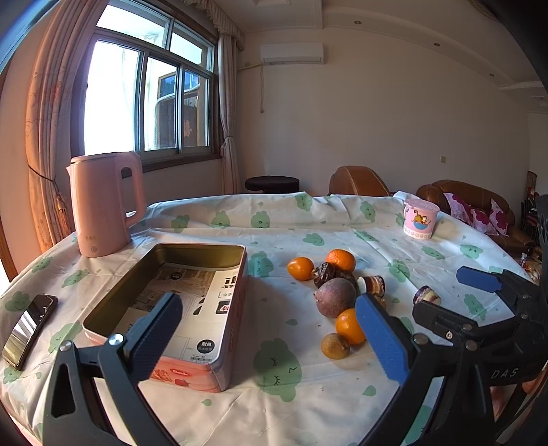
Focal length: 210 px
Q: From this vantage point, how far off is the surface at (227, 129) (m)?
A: 2.18m
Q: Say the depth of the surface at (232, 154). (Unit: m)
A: 2.33m
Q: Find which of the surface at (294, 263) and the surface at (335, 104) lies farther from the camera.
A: The surface at (335, 104)
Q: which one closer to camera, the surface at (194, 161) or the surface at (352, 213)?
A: The surface at (352, 213)
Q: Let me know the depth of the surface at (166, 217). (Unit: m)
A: 0.46m
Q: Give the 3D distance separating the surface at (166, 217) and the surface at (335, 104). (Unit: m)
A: 2.50m
